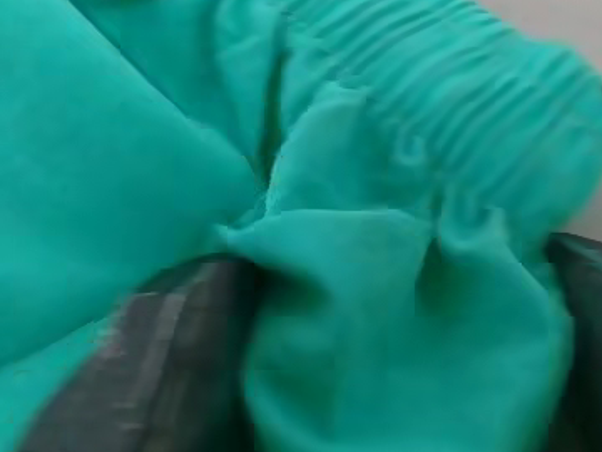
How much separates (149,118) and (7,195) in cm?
2.2

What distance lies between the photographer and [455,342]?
78 mm

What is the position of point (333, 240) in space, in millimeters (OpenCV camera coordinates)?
(4, 2, 78)

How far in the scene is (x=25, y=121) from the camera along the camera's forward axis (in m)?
0.092

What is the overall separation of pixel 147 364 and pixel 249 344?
0.060ft

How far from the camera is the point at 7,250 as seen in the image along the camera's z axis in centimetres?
8.9

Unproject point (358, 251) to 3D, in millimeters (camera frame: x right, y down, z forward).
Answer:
(7, 3, 78)

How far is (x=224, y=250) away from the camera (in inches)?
3.45

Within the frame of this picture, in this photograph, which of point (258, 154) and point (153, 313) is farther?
point (258, 154)

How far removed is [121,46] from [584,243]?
0.075 metres

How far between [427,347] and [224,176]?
38 millimetres

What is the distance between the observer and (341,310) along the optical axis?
0.076 metres

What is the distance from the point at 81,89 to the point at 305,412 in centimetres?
5.4

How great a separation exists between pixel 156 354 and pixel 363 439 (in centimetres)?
2.5

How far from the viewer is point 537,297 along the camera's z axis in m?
0.076

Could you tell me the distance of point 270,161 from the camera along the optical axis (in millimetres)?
99

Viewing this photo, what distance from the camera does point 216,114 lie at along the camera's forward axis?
0.337 feet

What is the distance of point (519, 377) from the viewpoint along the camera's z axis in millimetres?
73

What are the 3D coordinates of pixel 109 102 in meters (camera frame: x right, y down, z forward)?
(-0.027, -0.017, 0.094)
